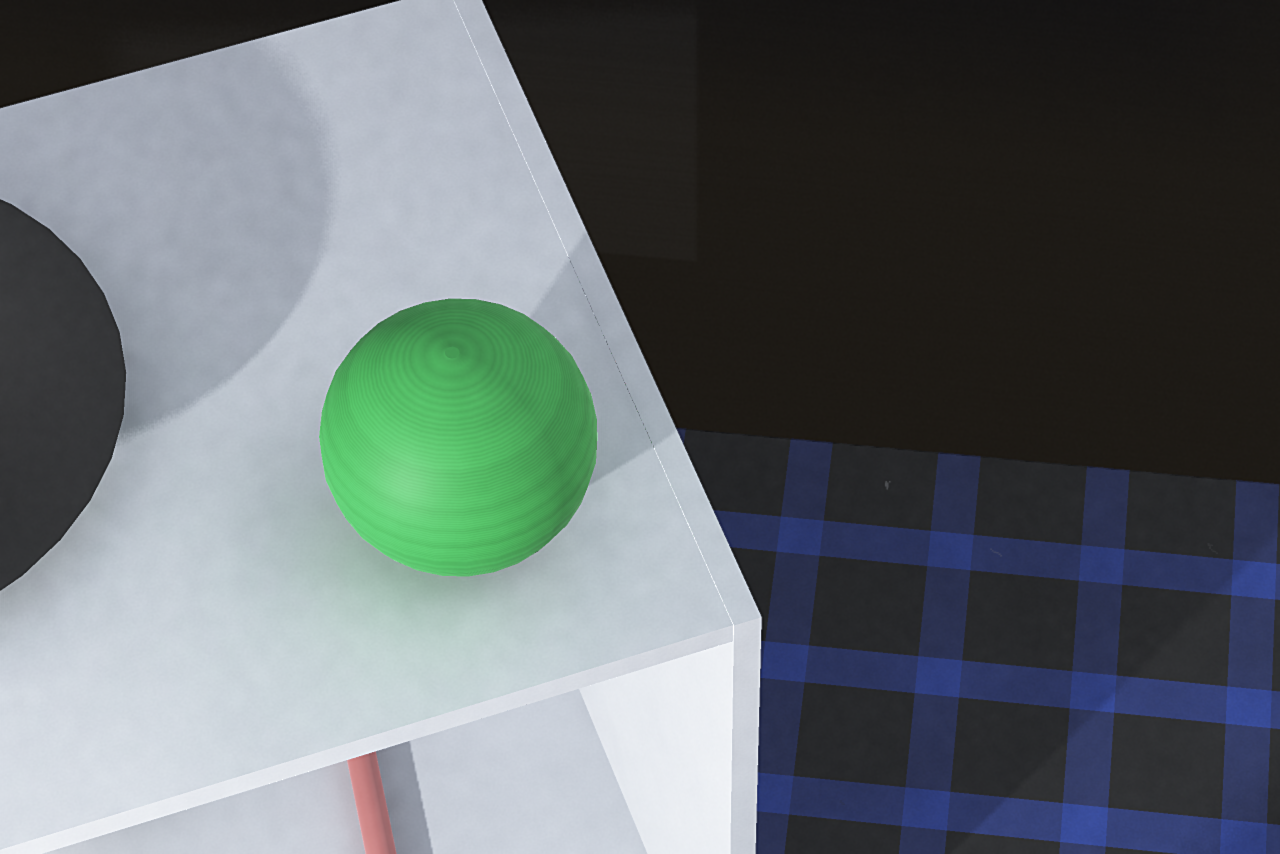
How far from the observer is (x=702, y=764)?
1061 mm

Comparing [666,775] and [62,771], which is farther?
[666,775]

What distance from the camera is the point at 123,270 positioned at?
1.040 meters

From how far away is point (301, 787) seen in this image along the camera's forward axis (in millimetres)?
1198

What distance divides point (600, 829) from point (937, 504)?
0.161m

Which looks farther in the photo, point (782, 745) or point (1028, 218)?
point (1028, 218)

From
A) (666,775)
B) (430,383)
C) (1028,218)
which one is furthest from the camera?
(1028,218)

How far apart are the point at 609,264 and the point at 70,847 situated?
315 millimetres

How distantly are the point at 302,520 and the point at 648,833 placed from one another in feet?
0.725

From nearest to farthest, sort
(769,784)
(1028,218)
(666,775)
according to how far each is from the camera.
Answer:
(666,775), (769,784), (1028,218)

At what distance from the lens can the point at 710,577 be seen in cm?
98.1

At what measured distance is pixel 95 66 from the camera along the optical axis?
134.0 cm

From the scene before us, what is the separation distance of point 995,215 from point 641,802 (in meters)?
0.278

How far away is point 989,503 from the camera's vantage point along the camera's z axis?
126.6 cm

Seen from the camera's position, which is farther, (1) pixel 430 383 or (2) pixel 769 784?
(2) pixel 769 784

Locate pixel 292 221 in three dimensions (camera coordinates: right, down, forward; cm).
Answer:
(-9.1, -5.4, 104.9)

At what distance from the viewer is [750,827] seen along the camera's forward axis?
1052 mm

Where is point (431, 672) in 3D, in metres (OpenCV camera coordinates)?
(-0.050, 0.059, 0.965)

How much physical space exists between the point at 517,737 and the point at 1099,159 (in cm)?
28.2

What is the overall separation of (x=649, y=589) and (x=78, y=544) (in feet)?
0.463

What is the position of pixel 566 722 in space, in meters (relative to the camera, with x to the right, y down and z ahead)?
(-0.022, 0.089, 1.211)

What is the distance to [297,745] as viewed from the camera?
3.128 ft

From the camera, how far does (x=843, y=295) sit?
1389mm
